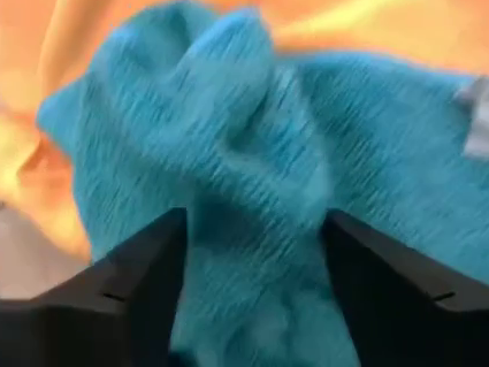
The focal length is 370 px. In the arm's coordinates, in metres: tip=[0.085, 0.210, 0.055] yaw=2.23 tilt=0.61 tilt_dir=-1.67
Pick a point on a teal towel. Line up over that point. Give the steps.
Teal towel: pixel (257, 171)
Going straight down, the gripper lands at: (260, 228)
Error right in the picture ≈ 0.000 m
Error up in the picture ≈ 0.016 m
Picture right, in the arm's axes = (cos(yaw), sin(yaw)) = (cos(2.23), sin(2.23)) = (-0.612, 0.790)
Picture up, in the arm's axes = (-sin(yaw), cos(yaw)) = (-0.790, -0.612)
Move = error right × picture right + error up × picture up = 0.000 × (-0.612, 0.790) + 0.016 × (-0.790, -0.612) = (-0.013, -0.010) m
New position = tip + move = (0.085, 0.210) + (-0.013, -0.010) = (0.072, 0.200) m
Length of the move = √((-0.013)² + (-0.010)²) = 0.016 m
Lined up to begin with (within 0.02 m)? 0.016 < 0.02, so yes
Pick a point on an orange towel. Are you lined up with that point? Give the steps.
Orange towel: pixel (338, 5)
Going straight down, the gripper lands at: (260, 228)
Error right in the picture ≈ 0.014 m
Error up in the picture ≈ 0.090 m
Picture right, in the arm's axes = (cos(yaw), sin(yaw)) = (cos(2.23), sin(2.23)) = (-0.612, 0.790)
Picture up, in the arm's axes = (-sin(yaw), cos(yaw)) = (-0.790, -0.612)
Move = error right × picture right + error up × picture up = 0.014 × (-0.612, 0.790) + 0.090 × (-0.790, -0.612) = (-0.080, -0.044) m
New position = tip + move = (0.085, 0.210) + (-0.080, -0.044) = (0.005, 0.166) m
Length of the move = √((-0.080)² + (-0.044)²) = 0.091 m
Lined up (within 0.02 m)? 0.091 ≥ 0.02, so no
